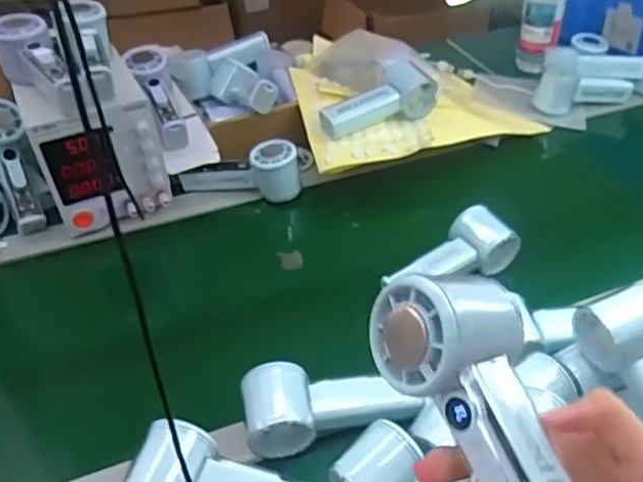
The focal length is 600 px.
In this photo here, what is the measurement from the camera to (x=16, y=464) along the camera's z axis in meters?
0.870

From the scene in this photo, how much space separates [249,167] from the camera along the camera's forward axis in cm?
75.8

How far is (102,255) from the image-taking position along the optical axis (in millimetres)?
772

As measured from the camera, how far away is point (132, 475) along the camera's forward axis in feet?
1.448

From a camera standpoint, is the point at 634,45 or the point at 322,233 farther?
the point at 634,45

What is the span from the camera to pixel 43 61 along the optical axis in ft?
2.072

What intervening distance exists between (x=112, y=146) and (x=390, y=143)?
325 mm

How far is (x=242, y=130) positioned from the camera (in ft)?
2.518

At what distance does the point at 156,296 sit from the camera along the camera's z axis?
0.796 meters

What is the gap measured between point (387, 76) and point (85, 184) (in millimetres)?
403

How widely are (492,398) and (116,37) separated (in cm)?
261.4

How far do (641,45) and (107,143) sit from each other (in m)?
0.863

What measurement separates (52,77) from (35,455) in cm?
55.0

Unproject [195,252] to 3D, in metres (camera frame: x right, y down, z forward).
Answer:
(-0.165, 0.015, 0.794)

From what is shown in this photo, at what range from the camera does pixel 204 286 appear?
80.6 centimetres

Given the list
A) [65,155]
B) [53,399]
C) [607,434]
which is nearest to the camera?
[607,434]

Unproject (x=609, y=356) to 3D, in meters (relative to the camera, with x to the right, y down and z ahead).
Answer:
(0.228, 0.091, 0.462)

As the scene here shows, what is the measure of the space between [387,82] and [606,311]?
44.2 centimetres

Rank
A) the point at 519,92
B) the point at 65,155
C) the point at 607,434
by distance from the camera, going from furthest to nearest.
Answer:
the point at 519,92, the point at 65,155, the point at 607,434

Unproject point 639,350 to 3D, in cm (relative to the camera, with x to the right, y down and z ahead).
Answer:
(24.2, 8.3, 44.4)

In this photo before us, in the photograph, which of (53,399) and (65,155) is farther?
(53,399)

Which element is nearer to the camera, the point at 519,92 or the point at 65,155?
the point at 65,155

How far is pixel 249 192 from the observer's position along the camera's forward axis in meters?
0.763
